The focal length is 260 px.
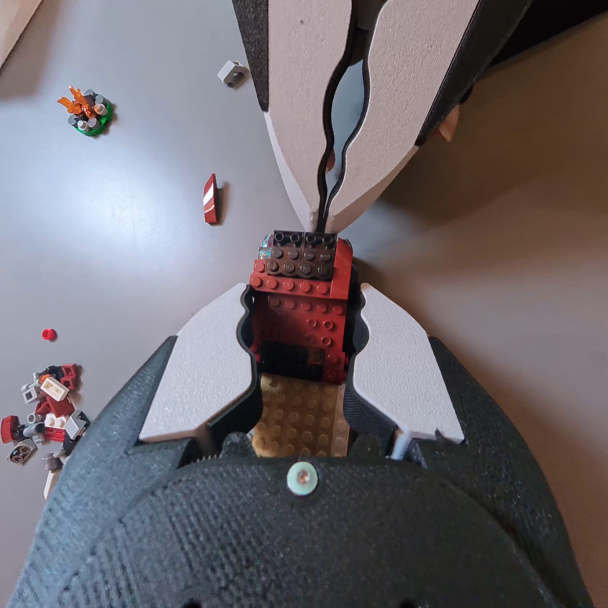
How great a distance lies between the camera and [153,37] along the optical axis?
195mm

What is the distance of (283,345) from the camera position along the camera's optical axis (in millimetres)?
129

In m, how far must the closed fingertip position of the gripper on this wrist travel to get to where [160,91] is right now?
0.189

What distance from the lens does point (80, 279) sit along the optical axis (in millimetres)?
183

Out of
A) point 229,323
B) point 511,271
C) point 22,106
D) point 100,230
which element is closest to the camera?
point 229,323

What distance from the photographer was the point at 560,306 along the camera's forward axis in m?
0.133

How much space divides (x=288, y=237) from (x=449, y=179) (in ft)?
0.338

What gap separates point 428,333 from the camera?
0.469 ft

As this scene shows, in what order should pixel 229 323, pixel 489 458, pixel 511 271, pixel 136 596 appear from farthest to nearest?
1. pixel 511 271
2. pixel 229 323
3. pixel 489 458
4. pixel 136 596

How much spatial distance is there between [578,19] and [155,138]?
0.877 feet

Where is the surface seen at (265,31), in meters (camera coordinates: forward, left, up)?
(0.084, 0.013, 0.090)

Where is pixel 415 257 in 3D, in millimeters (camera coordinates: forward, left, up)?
(148, -65, 27)

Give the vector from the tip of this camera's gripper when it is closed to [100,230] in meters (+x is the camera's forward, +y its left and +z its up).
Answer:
(0.041, 0.147, 0.044)

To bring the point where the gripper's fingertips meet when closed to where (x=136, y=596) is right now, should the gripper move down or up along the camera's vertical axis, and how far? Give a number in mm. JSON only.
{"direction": "down", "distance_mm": 51}

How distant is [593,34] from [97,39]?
340 mm

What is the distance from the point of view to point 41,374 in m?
0.172

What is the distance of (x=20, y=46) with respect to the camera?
0.713 ft

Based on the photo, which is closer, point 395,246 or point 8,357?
point 395,246

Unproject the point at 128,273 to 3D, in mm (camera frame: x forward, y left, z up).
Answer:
(178, 122, 21)

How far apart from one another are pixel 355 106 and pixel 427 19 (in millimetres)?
97

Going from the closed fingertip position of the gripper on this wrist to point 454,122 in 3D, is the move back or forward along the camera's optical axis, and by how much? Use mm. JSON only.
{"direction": "back", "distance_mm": 37}

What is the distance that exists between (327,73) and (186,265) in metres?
0.132

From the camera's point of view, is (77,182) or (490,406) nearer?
(490,406)

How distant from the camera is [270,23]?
83mm

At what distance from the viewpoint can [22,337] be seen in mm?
186

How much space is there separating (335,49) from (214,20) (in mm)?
180

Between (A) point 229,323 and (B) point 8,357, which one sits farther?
(B) point 8,357
